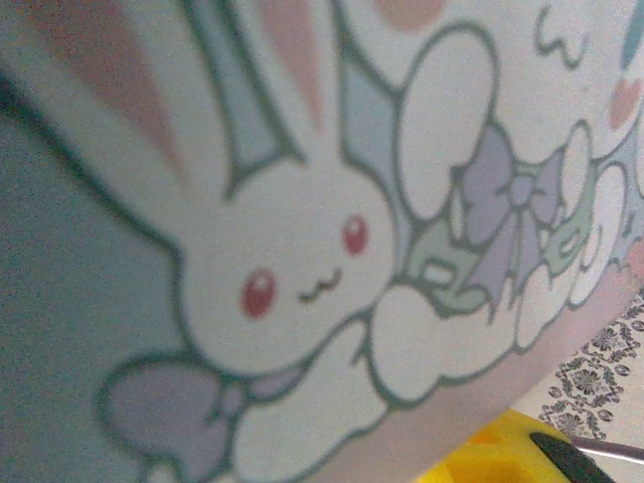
Question: how far is the spot at pixel x=594, y=407 from the spot at pixel x=608, y=368 in real life
Answer: Close to 51mm.

Question: How far into the scene is the spot at pixel x=632, y=314, counting from the camera?
Answer: Approximately 494mm.

Question: If I'm looking through this camera, how far away is the spot at pixel x=608, y=368?
Answer: Depth: 490mm.

Question: distance from camera to the spot at pixel x=594, y=407?
Answer: 486mm or so.

Question: distance from camera to the spot at pixel x=577, y=372?
Answer: It's about 506mm away.

Question: From the camera, how far is the spot at pixel x=606, y=444?
Answer: Depth: 470mm.

Question: Checking: how far is the spot at pixel x=578, y=403 from my camera right now?
Answer: Depth: 496mm.

